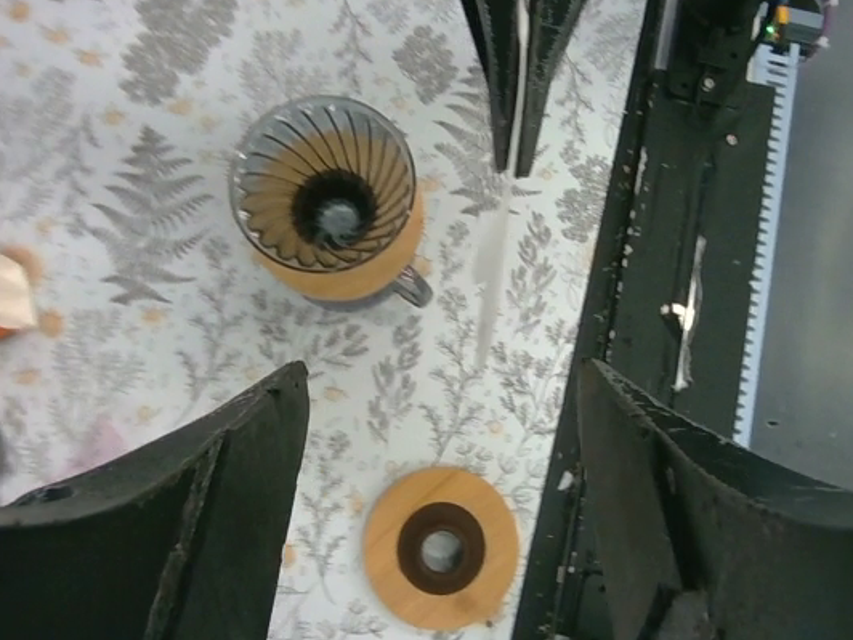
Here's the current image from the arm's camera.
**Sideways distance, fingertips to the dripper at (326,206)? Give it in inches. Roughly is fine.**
Left 3 in.

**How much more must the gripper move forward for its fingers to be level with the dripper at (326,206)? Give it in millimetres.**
254 mm.

